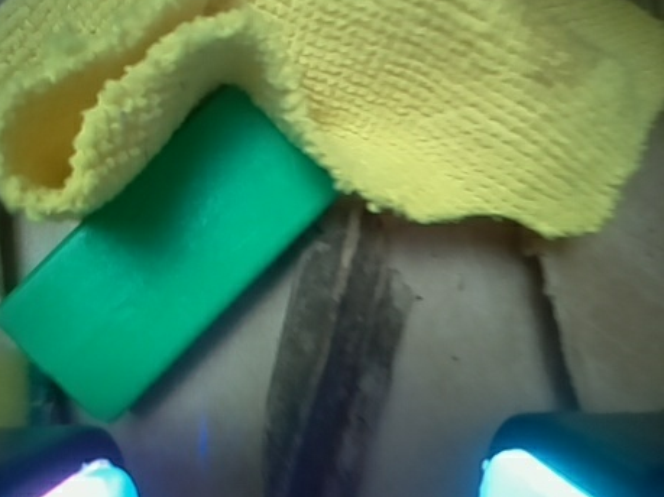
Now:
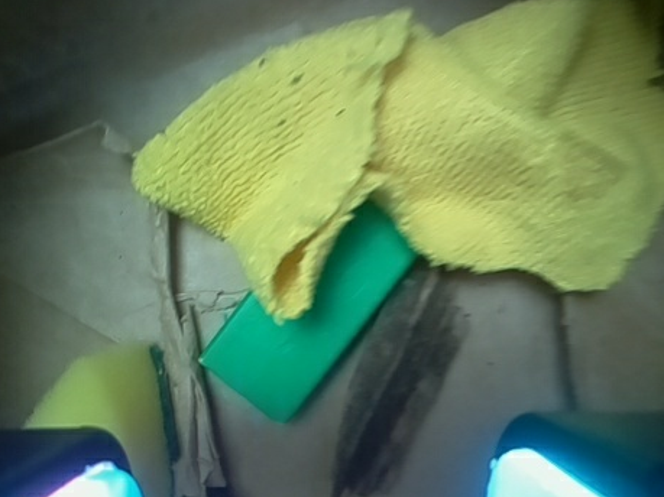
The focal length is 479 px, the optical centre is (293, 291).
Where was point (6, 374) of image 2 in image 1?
out of view
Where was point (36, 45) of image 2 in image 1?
out of view
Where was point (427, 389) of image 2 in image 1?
[369, 391]
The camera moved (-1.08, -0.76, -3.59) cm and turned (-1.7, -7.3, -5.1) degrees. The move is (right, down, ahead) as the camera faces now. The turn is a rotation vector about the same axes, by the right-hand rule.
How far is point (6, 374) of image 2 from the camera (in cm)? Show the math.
In image 1: out of view, so can't triangulate
Estimated depth ≈ 14.1 cm
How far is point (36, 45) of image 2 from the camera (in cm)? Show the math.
In image 1: out of view, so can't triangulate
Estimated depth ≈ 12.2 cm
